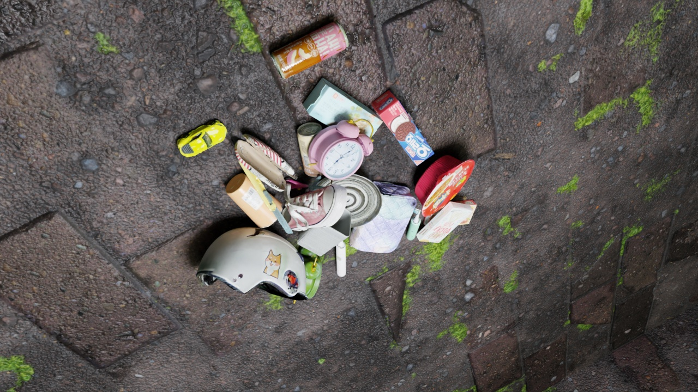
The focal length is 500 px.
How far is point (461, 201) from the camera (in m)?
1.454
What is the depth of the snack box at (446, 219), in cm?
142.3
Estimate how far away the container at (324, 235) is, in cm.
124.2
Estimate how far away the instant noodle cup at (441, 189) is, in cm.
130.6
